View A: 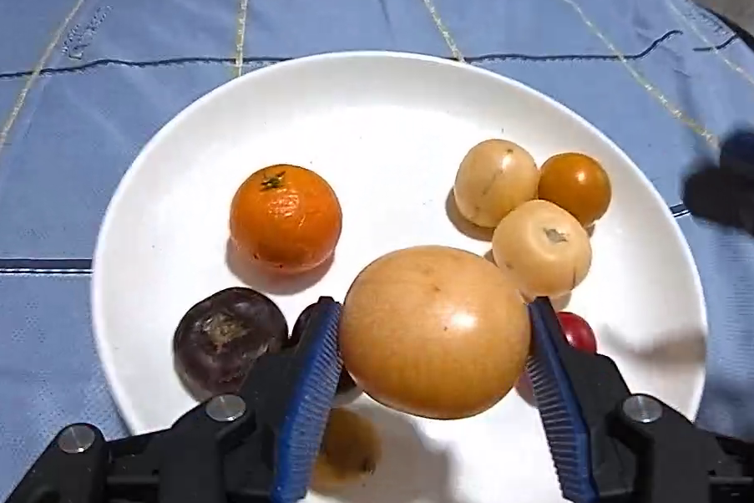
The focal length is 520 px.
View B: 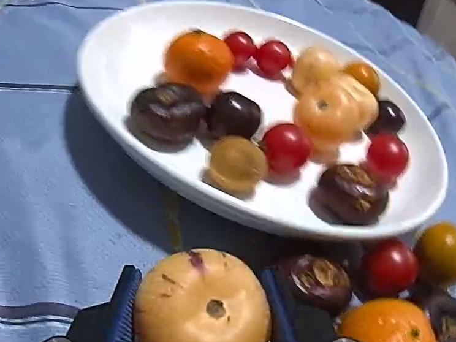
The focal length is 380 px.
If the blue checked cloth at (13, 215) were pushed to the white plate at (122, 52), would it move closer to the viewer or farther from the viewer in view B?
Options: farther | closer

farther

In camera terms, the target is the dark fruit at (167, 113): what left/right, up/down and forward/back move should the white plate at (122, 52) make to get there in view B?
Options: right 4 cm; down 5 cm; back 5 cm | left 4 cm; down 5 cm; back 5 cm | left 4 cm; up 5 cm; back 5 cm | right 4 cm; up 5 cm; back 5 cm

right 4 cm; down 5 cm; back 5 cm

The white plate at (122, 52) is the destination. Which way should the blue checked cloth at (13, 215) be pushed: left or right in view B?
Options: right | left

right

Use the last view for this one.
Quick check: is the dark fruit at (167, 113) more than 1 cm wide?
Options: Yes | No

Yes

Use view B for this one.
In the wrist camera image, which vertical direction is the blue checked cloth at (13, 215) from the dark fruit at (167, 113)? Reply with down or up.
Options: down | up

down

